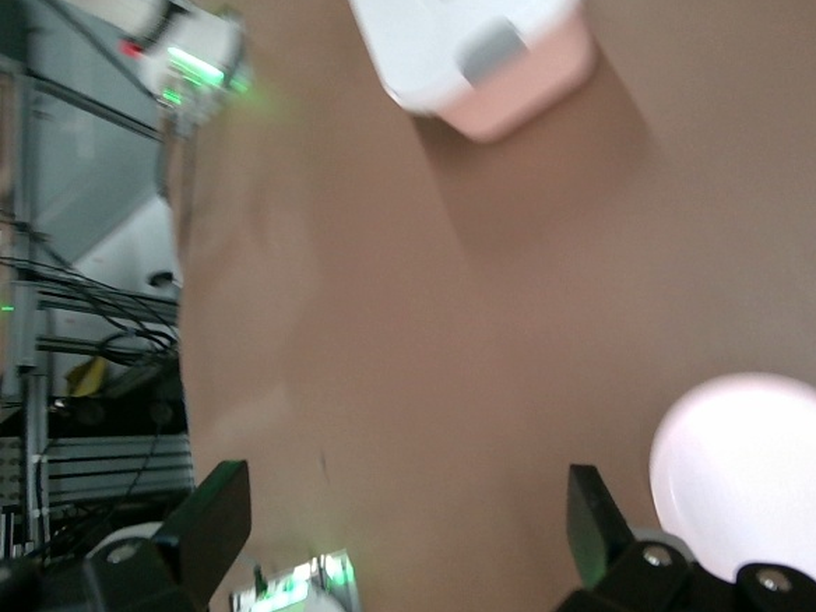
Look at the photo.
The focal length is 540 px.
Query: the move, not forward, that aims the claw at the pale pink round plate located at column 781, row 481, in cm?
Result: Move the gripper 29.9 cm to the right and 14.7 cm down.
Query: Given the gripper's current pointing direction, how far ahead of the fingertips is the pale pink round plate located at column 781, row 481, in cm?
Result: I'd say 28.0 cm.
